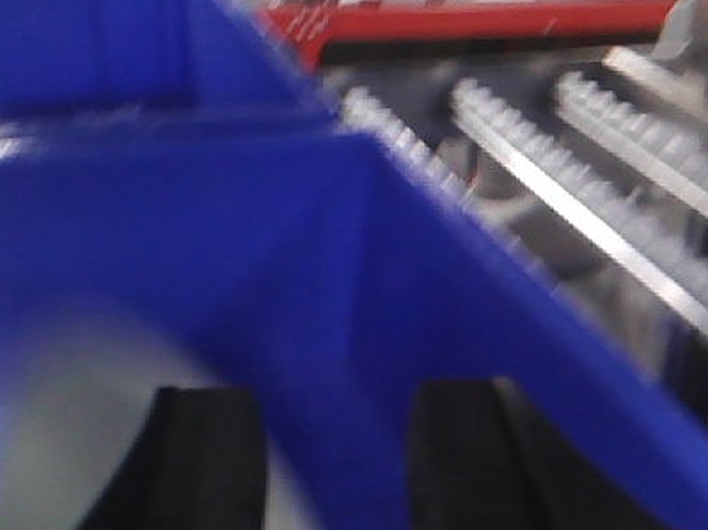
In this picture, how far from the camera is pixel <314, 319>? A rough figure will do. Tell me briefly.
Pixel <314, 319> sits about 572 mm away.
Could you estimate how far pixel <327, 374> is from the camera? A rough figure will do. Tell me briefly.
588 mm or so.
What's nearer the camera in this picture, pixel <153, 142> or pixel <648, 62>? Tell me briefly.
It's pixel <153, 142>.
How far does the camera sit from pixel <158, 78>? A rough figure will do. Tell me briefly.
That's 904 mm.
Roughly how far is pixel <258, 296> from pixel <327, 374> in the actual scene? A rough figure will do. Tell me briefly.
78 mm
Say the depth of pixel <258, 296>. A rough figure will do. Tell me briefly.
The depth is 549 mm.
